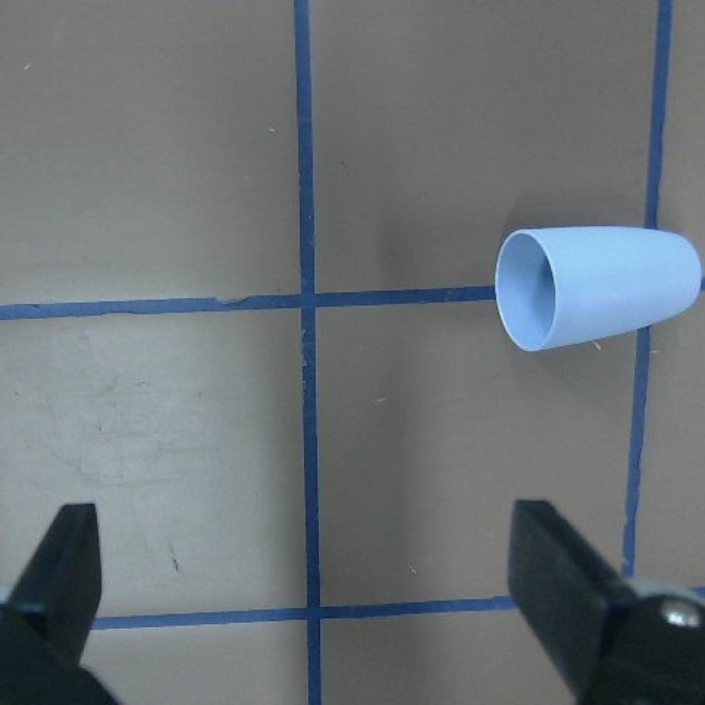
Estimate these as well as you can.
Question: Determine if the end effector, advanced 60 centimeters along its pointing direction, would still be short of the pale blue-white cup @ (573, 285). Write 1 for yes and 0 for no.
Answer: 0

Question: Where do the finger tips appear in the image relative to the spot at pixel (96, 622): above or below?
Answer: above

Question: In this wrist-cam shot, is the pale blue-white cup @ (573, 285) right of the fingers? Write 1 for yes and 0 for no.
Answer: 1

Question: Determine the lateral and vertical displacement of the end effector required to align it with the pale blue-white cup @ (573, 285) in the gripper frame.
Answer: right by 17.1 centimeters / up by 2.5 centimeters

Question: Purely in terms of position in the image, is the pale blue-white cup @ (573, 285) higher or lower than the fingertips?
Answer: higher

